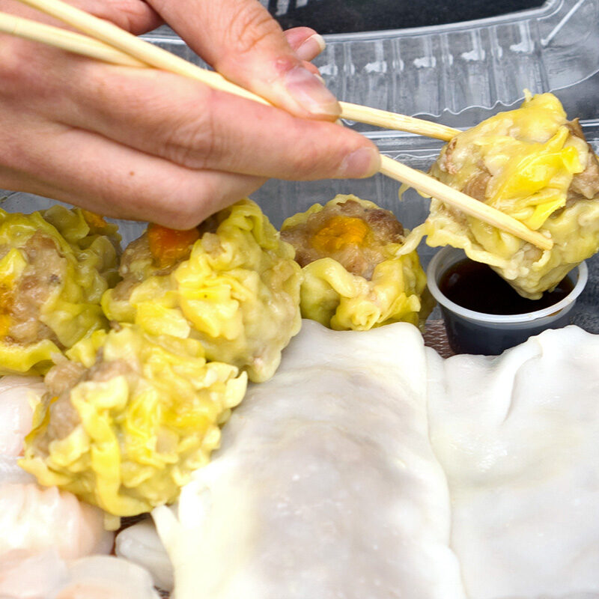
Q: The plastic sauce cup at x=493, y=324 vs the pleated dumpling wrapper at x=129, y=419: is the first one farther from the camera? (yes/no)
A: Yes.
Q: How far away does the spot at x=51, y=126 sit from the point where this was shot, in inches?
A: ~10.4 in.
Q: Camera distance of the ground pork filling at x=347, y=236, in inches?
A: ~12.4 in.
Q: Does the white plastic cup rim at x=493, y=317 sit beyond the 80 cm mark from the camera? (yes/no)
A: No.
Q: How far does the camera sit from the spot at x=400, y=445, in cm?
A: ~27.6 cm.
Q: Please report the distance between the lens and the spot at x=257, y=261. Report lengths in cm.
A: ~28.4 cm.
